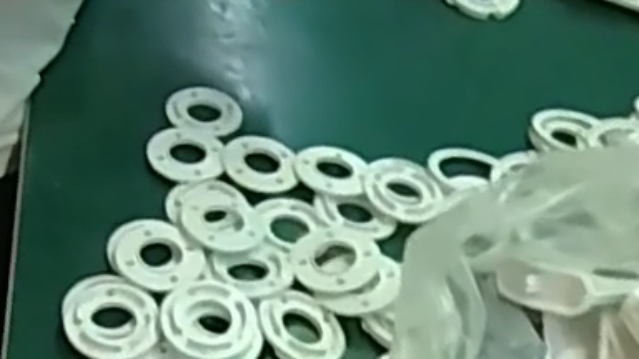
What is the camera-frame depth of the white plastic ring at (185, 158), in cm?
55.9
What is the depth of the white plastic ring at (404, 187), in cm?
55.6
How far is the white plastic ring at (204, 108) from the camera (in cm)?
59.5
